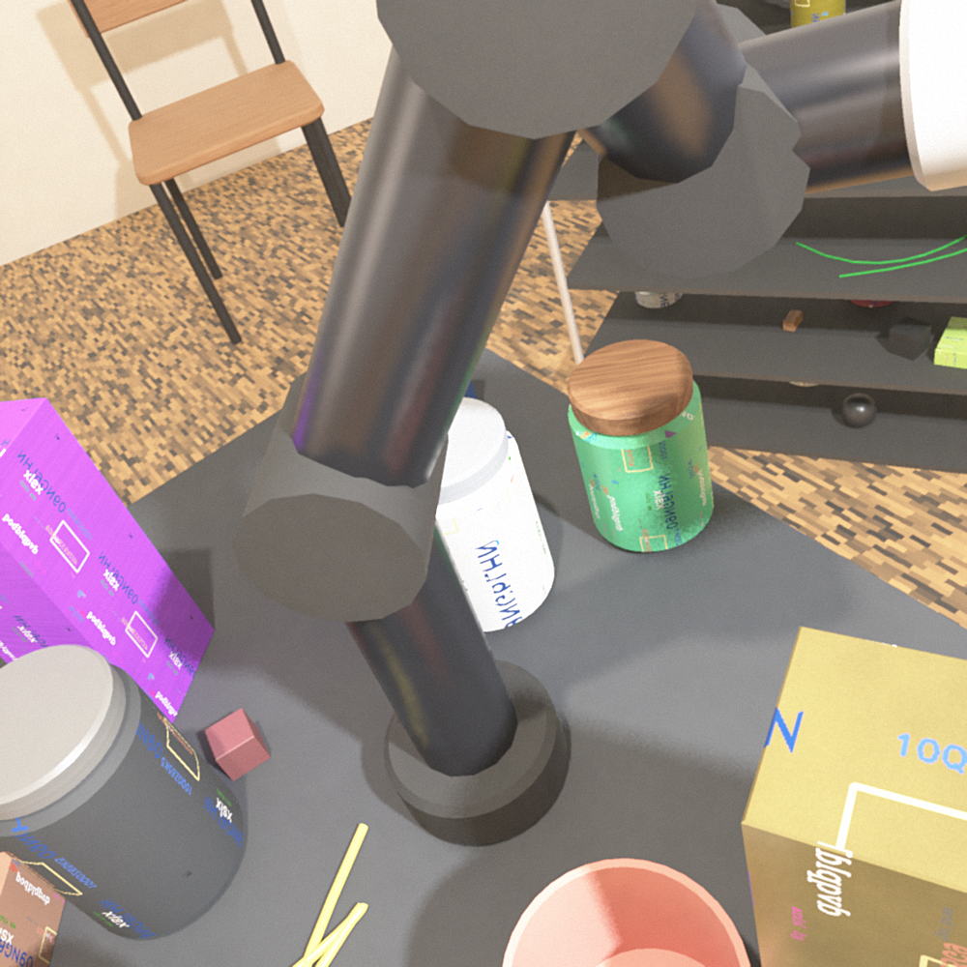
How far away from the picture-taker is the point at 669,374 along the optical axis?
0.493m

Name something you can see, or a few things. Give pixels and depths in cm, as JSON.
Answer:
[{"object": "cube", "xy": [237, 744], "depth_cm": 49.8}]

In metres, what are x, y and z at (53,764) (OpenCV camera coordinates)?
(-0.171, 0.112, 0.375)

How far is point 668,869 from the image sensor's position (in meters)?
0.336

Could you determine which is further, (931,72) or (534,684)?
(534,684)

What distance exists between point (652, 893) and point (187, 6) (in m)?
3.098

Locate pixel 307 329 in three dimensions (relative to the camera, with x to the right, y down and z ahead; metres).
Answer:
(-0.431, -0.377, 2.308)

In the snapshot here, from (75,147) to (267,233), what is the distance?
0.753 meters

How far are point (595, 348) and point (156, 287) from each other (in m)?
1.552

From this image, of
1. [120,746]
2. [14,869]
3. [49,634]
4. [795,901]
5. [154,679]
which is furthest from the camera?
[154,679]

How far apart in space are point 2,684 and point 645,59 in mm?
373

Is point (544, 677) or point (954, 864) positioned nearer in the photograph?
point (954, 864)

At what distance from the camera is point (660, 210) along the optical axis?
0.304 meters

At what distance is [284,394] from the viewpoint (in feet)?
6.983

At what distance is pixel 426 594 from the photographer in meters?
0.358

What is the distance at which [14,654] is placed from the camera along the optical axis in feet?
1.670

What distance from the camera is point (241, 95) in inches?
88.73

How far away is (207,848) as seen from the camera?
1.466 ft
